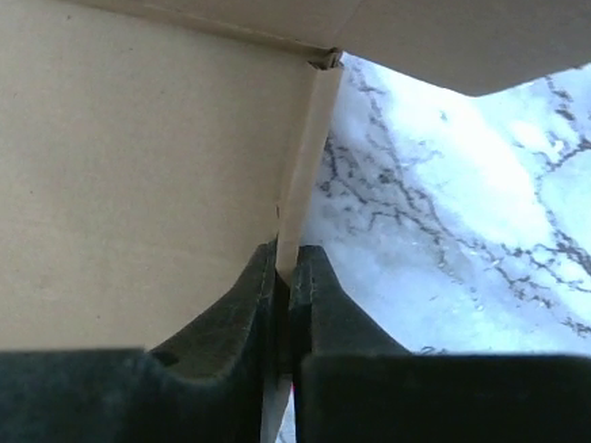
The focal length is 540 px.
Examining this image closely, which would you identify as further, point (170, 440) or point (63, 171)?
point (63, 171)

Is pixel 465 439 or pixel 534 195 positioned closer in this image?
pixel 465 439

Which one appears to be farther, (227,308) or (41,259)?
(41,259)

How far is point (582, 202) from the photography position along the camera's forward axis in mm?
147

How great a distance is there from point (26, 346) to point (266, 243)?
80 millimetres

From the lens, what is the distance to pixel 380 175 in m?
0.148

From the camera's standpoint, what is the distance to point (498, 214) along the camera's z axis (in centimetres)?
14.9

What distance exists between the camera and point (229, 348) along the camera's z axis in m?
0.079

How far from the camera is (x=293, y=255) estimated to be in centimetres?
13.4

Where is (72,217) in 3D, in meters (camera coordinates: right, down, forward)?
(-0.063, -0.001, 0.153)

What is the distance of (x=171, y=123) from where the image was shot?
14.4 cm

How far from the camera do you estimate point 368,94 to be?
0.141 metres

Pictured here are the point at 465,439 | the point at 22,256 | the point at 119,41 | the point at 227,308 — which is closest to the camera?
the point at 465,439

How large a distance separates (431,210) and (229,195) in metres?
0.057

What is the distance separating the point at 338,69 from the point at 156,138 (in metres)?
0.052

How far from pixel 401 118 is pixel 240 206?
0.166ft

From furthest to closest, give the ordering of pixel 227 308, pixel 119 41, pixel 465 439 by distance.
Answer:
1. pixel 119 41
2. pixel 227 308
3. pixel 465 439

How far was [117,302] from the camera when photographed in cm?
16.1

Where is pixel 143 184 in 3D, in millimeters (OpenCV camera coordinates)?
(-42, -10, 149)

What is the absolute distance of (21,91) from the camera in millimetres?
142

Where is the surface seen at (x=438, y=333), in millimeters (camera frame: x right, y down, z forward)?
(43, 34, 162)

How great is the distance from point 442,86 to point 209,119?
0.206 ft

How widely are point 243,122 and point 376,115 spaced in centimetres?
3.6
